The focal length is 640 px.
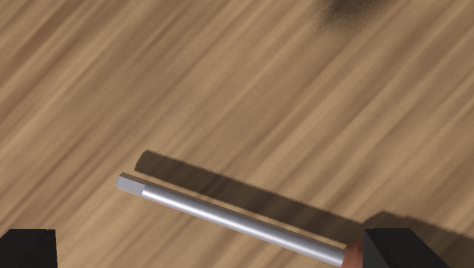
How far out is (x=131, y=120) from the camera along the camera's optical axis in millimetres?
234

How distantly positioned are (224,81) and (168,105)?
0.072 ft

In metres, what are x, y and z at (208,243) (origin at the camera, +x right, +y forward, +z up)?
(-0.010, 0.229, -0.039)

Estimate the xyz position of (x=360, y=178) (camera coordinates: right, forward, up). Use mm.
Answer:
(43, 227, -16)

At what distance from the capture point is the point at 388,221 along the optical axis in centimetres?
22.5

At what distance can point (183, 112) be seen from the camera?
0.765 ft

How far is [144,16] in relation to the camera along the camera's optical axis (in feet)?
0.777

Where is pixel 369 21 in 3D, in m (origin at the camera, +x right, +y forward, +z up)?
(0.047, 0.231, 0.040)

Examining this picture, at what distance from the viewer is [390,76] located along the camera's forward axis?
22.9cm

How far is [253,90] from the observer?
23.2 centimetres

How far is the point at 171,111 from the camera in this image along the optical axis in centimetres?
23.4

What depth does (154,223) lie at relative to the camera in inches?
9.09

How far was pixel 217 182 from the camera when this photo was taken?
0.756 ft

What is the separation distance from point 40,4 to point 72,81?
3.2 cm
